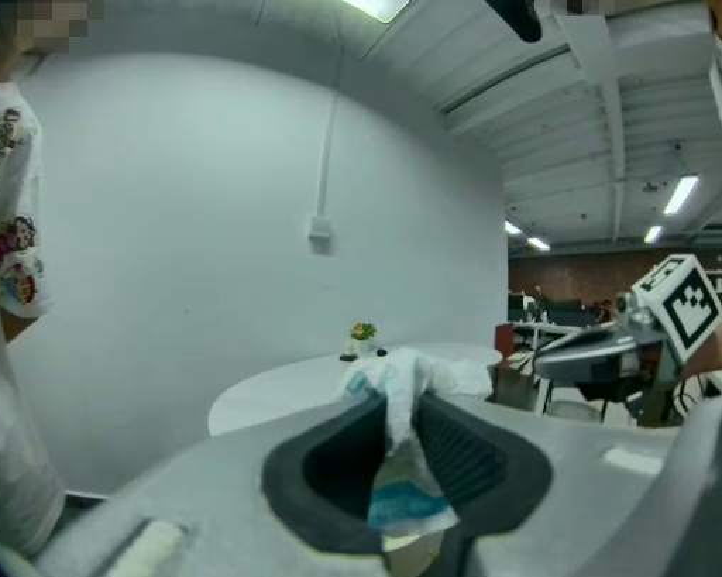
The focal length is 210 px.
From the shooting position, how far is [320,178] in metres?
0.902

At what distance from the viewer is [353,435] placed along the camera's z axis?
0.264 ft

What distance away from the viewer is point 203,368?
0.694 m

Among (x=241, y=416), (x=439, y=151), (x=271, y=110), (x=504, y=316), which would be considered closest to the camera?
(x=241, y=416)

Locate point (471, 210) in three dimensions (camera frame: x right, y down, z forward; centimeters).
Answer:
(85.9, -62.3, 148.0)

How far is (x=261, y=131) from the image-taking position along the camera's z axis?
762mm

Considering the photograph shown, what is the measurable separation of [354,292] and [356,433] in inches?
36.32

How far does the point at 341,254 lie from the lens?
96.7cm

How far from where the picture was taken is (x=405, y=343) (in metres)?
1.159

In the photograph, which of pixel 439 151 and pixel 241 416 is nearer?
pixel 241 416

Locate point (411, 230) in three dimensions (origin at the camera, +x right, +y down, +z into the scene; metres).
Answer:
(0.282, -0.334, 1.168)

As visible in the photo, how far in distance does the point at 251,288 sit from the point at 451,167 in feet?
4.970

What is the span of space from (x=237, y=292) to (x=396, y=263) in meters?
0.766

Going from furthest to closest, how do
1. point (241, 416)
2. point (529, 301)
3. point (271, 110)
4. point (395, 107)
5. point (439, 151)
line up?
1. point (529, 301)
2. point (439, 151)
3. point (395, 107)
4. point (271, 110)
5. point (241, 416)

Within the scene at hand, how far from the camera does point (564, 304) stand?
2563 mm

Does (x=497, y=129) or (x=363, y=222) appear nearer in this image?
(x=363, y=222)

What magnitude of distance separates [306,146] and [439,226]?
90.1 cm

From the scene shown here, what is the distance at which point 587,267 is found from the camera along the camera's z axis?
132.51 inches

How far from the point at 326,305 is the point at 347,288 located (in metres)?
0.126

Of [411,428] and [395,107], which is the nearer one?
[411,428]

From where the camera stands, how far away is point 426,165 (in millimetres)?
1224

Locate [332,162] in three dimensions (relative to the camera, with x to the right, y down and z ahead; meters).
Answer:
(-0.147, -0.589, 0.924)

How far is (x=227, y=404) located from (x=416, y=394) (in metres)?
0.605
